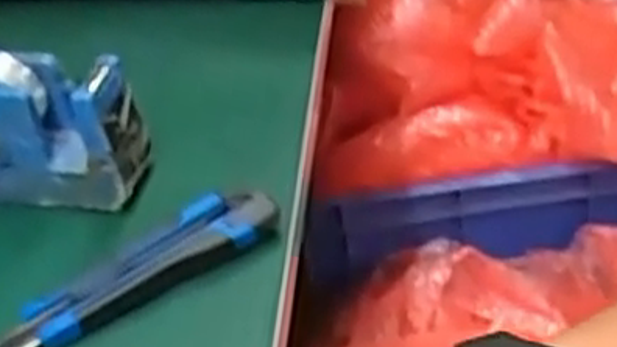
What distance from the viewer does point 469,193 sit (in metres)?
1.246

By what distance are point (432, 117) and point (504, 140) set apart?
0.275ft

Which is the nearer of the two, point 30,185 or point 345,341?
point 30,185

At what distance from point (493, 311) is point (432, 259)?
87mm

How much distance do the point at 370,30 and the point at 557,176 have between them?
26.6 centimetres

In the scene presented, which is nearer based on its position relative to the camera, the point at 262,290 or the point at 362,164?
the point at 262,290

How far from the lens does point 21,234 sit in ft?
2.187

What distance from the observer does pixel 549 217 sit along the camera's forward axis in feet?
4.171

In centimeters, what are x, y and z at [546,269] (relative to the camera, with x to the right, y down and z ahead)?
(26.0, 10.6, 121.5)

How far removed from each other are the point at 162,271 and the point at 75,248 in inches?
3.68

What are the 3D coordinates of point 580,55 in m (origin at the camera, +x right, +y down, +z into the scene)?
(0.313, -0.136, 1.280)

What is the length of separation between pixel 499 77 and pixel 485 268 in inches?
8.88

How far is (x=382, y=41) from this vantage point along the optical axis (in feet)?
4.173

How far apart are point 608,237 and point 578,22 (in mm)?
276

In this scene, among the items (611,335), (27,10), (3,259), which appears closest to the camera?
(611,335)

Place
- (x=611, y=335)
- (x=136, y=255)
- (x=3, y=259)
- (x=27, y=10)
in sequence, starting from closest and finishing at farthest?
(x=611, y=335) → (x=136, y=255) → (x=3, y=259) → (x=27, y=10)

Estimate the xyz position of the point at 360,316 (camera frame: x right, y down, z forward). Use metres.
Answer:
(0.057, 0.157, 1.222)

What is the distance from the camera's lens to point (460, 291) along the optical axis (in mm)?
1200

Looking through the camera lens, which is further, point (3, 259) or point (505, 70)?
point (505, 70)

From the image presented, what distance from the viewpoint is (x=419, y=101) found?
1322 millimetres

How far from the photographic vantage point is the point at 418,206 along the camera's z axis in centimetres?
124.4

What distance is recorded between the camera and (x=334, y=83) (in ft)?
4.112

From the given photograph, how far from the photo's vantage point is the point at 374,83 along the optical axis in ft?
4.187
